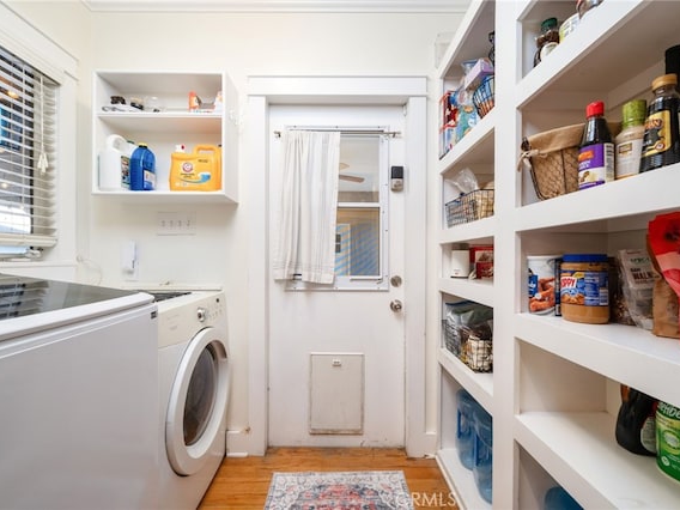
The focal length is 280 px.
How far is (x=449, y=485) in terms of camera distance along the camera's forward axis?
1360mm

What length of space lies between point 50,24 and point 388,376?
2.54 meters

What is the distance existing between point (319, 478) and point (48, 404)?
1307 millimetres

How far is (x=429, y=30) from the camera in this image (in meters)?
1.59

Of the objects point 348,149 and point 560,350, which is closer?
point 560,350

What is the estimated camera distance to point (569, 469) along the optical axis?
0.66 metres

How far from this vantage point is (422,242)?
1615 millimetres

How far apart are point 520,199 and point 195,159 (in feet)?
4.84

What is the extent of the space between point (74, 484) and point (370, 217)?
1.49 meters

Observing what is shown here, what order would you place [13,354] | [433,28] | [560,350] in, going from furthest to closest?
[433,28]
[560,350]
[13,354]

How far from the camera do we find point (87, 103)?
1.58 metres

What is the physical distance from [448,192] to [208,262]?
1418 mm

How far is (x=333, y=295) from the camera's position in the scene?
1660 mm

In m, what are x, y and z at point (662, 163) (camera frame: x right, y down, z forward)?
(0.63, -0.18, 0.55)

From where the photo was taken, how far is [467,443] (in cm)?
144

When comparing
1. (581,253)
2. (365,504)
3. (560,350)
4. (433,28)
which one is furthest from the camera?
(433,28)

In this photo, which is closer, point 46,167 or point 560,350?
point 560,350

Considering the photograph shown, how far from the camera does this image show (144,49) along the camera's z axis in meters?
1.61

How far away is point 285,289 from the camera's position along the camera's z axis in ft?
5.46

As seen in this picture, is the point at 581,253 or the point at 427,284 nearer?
the point at 581,253

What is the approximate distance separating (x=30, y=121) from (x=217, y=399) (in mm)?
1644

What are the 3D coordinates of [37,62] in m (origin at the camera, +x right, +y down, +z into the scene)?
(-1.44, -0.91, 1.34)

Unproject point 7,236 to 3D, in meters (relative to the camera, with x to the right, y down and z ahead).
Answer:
(-1.46, -0.08, 1.24)
